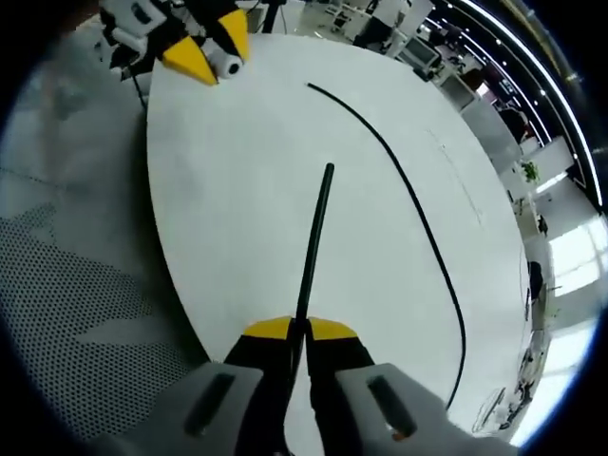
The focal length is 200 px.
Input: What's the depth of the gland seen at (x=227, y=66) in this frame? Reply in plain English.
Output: The gland seen at (x=227, y=66) has a depth from the camera of 9 centimetres.
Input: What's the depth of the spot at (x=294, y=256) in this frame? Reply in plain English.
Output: The spot at (x=294, y=256) has a depth from the camera of 19 centimetres.
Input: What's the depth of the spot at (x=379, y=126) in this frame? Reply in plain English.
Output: The spot at (x=379, y=126) has a depth from the camera of 31 centimetres.
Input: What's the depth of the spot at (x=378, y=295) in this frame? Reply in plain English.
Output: The spot at (x=378, y=295) has a depth from the camera of 21 centimetres.
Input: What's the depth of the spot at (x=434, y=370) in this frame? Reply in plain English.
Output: The spot at (x=434, y=370) has a depth from the camera of 19 centimetres.
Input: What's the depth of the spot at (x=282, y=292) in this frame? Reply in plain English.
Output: The spot at (x=282, y=292) has a depth from the camera of 18 centimetres.
